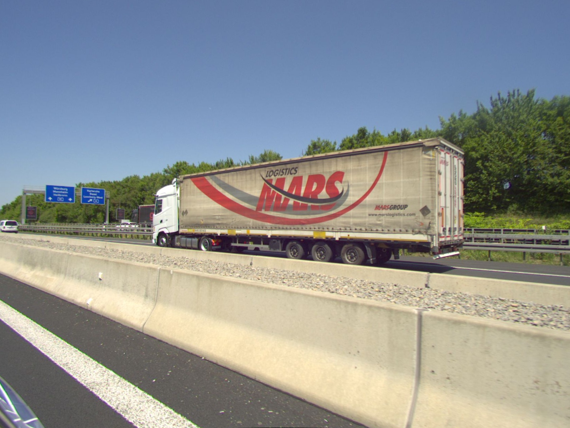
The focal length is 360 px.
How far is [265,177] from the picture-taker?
591 inches

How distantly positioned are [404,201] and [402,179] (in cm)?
69

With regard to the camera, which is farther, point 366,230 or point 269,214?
point 269,214

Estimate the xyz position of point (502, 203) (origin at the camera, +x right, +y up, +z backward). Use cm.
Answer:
(573, 27, -937)

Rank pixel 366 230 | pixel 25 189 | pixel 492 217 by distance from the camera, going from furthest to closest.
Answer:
pixel 25 189
pixel 366 230
pixel 492 217

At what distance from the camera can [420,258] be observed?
36.8 ft

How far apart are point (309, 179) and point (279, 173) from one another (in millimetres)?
1556

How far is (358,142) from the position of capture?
1999 inches

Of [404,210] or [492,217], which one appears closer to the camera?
[492,217]

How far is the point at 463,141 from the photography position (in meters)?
39.4

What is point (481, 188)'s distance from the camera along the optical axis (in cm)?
966

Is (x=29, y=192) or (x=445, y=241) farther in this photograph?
(x=29, y=192)

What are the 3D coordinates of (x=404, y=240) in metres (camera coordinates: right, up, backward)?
(3.76, -0.83, -11.22)

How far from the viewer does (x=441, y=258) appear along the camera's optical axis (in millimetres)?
12184

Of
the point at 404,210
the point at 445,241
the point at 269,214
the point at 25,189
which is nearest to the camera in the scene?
the point at 445,241

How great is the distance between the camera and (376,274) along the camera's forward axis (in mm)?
11235

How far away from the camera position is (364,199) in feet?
39.3

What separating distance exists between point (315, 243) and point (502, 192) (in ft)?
20.5

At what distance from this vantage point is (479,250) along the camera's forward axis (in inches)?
397

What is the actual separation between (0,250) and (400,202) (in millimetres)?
12152

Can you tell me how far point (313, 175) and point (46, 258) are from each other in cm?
876

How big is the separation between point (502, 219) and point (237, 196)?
10.4 metres

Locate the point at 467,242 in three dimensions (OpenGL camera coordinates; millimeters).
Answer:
(5072, -769, -9912)
